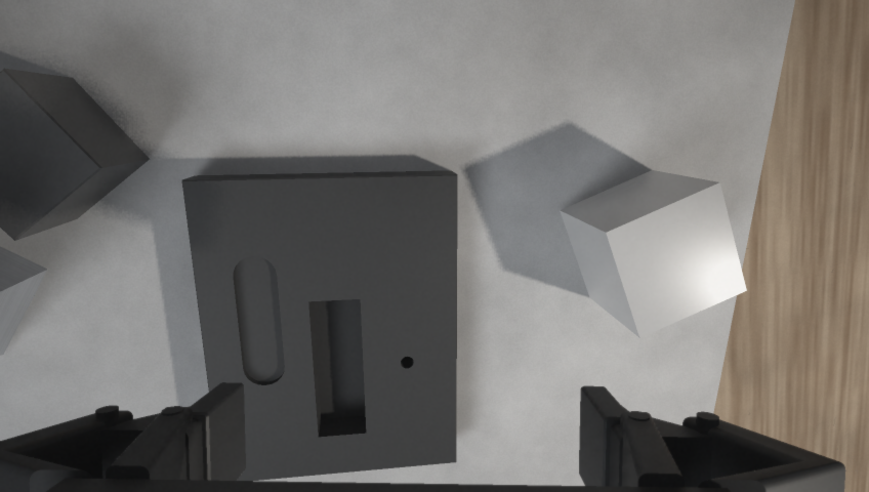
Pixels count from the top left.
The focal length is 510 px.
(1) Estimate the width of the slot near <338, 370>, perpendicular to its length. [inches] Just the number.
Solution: 1
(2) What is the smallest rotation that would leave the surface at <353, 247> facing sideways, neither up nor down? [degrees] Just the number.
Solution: 90
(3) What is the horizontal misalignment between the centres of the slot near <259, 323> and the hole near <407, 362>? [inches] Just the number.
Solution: 3
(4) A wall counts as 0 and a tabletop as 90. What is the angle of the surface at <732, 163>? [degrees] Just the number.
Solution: 90
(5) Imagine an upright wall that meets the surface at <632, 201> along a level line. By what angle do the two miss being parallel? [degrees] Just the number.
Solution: 0
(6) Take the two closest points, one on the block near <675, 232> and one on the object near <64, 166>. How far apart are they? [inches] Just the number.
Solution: 7
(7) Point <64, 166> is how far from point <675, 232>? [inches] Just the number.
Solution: 9
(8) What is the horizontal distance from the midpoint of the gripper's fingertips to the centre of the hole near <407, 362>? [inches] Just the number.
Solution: 1
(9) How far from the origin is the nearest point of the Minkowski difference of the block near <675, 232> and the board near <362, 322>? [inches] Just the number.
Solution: 2
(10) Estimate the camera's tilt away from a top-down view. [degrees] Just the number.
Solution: 16
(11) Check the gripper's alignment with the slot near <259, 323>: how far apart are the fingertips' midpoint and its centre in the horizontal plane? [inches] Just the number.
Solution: 2
